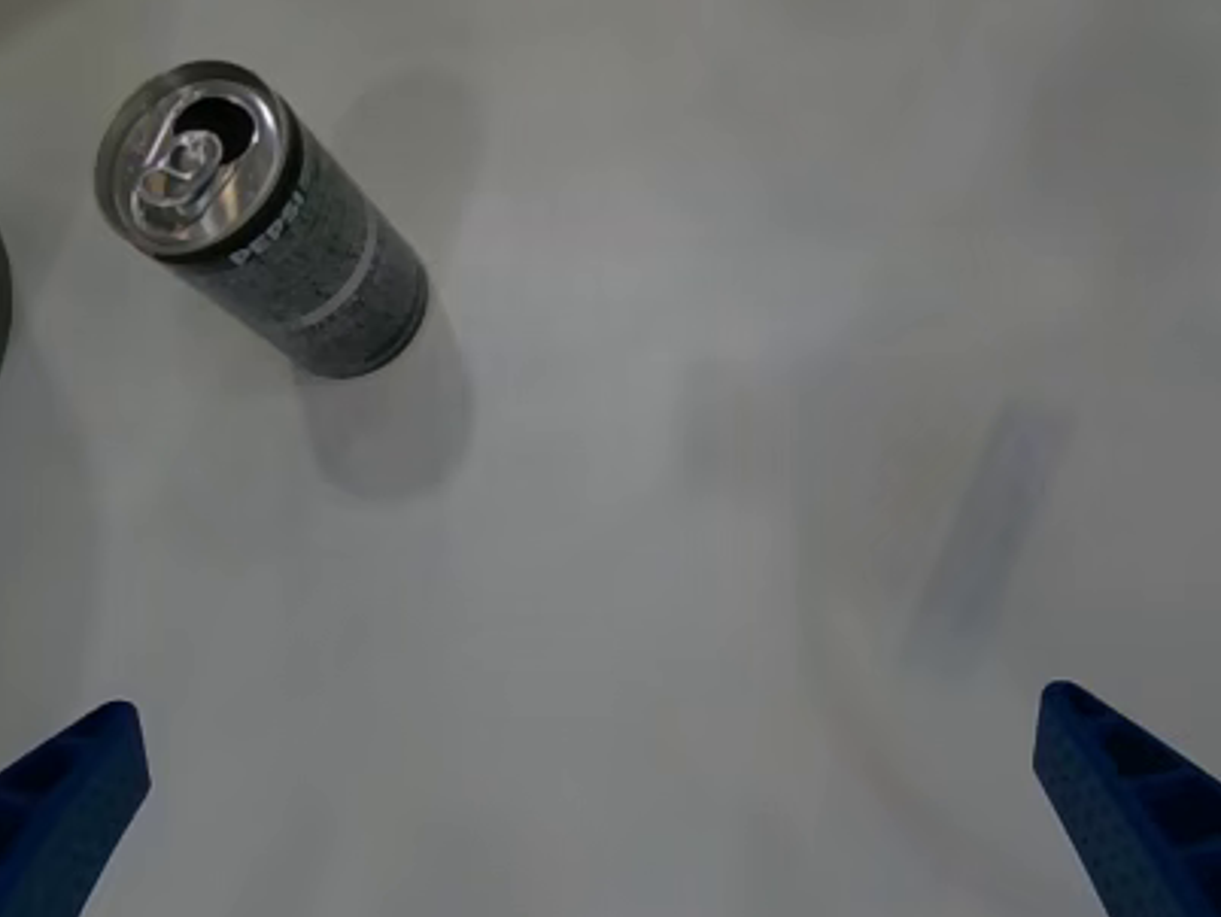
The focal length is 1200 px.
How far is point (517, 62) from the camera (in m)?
0.40
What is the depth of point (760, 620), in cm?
33.3
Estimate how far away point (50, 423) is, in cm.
39.9
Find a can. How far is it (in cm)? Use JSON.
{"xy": [220, 180], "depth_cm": 29.0}
